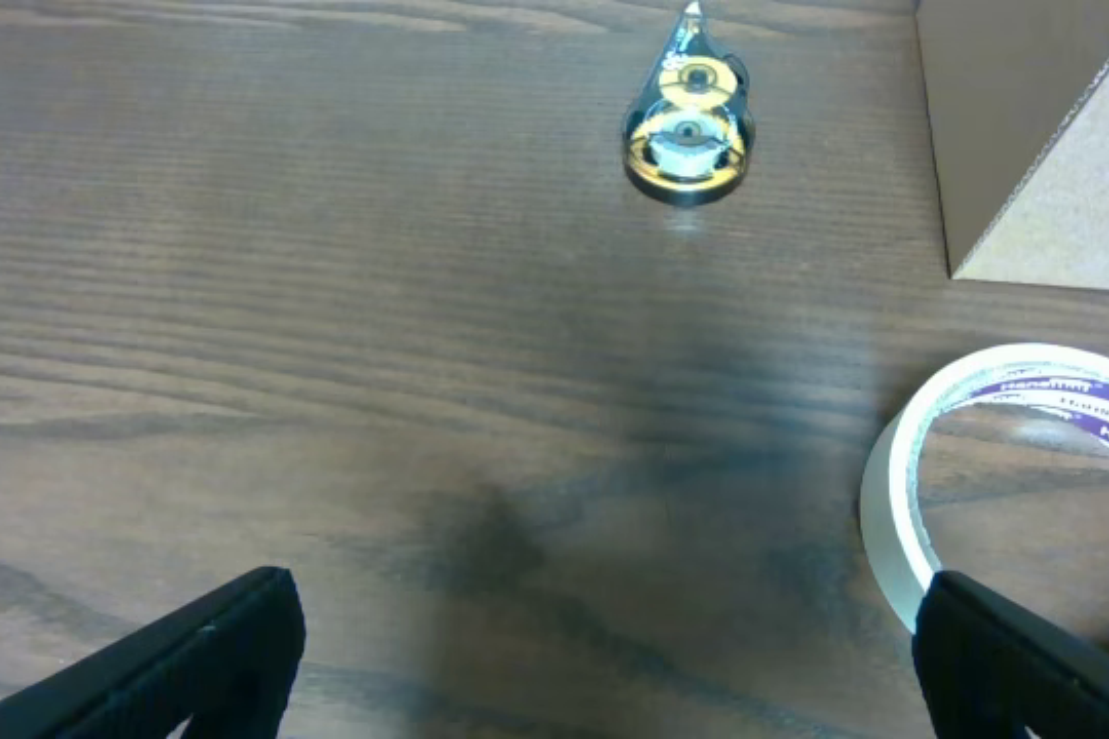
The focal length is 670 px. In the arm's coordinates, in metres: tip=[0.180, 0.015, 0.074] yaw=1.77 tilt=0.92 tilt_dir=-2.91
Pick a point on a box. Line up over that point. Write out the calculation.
Box: pixel (1093, 91)
Going straight down, the gripper lands at: (612, 650)
Offset right in the image ≈ 0.111 m
Offset up in the image ≈ 0.111 m
Image right, in the arm's axes = (cos(yaw), sin(yaw)) = (cos(1.77), sin(1.77)) = (-0.198, 0.980)
Image up, in the arm's axes = (-sin(yaw), cos(yaw)) = (-0.980, -0.198)
Move = offset right × image right + offset up × image up = 0.111 × (-0.198, 0.980) + 0.111 × (-0.980, -0.198) = (-0.131, 0.087) m
Target = tip + move = (0.180, 0.015) + (-0.131, 0.087) = (0.049, 0.102) m
Length of the move = √((-0.131)² + 0.087²) = 0.157 m
Lined up to begin with (within 0.02 m)? 0.157 ≥ 0.02, so no
